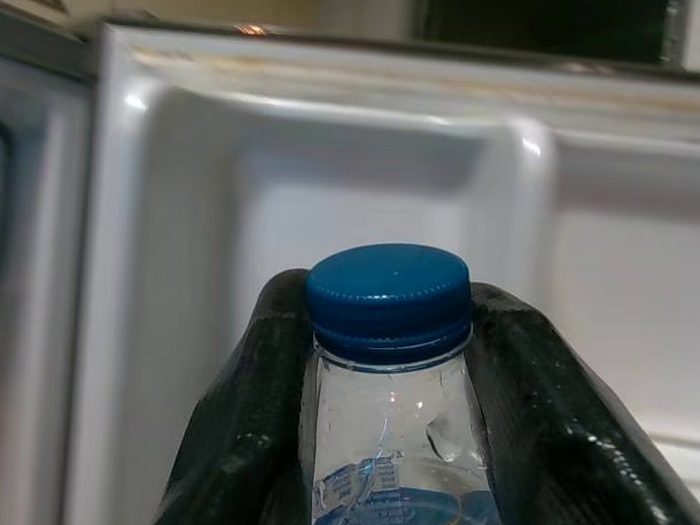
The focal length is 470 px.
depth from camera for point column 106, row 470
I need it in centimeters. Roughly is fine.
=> about 16 centimeters
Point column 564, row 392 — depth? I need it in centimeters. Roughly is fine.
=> about 6 centimeters
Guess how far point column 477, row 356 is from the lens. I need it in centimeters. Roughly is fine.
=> about 8 centimeters
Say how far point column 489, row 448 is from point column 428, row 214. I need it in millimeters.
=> about 123 millimeters
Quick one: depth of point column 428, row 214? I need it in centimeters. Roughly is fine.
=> about 19 centimeters
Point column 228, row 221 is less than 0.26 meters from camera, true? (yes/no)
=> yes
